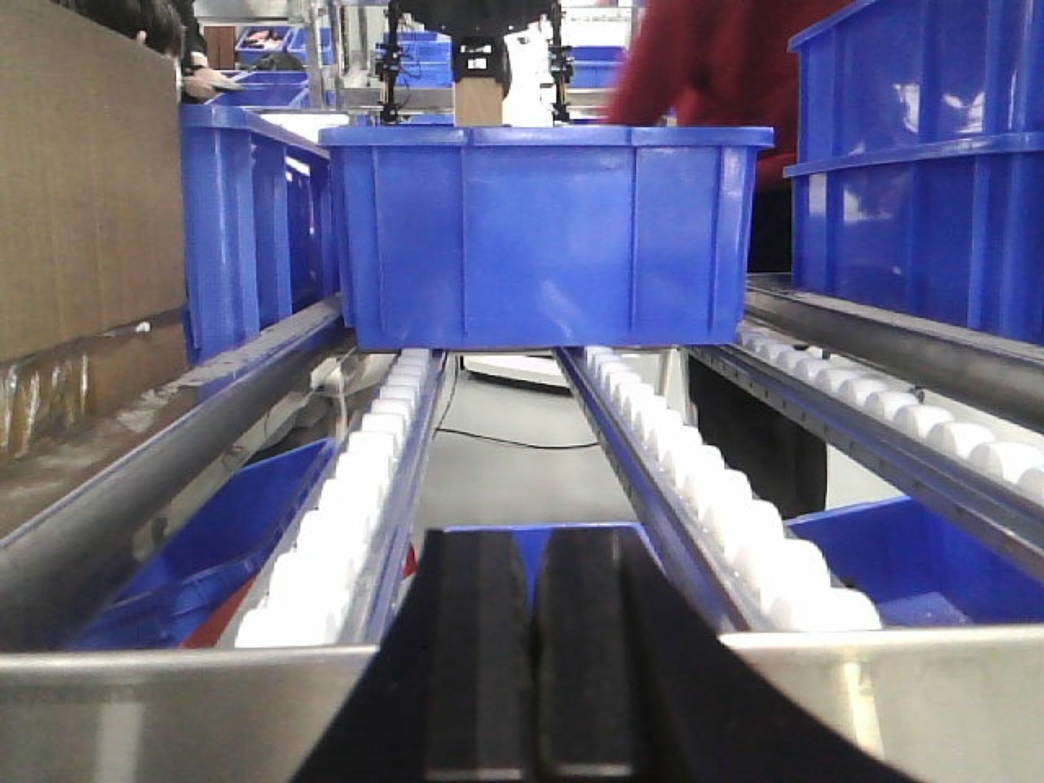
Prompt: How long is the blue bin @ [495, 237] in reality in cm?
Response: 33.1 centimeters

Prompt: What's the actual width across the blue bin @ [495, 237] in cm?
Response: 17.6 centimeters

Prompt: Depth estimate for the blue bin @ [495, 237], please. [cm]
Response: 64.0 centimeters

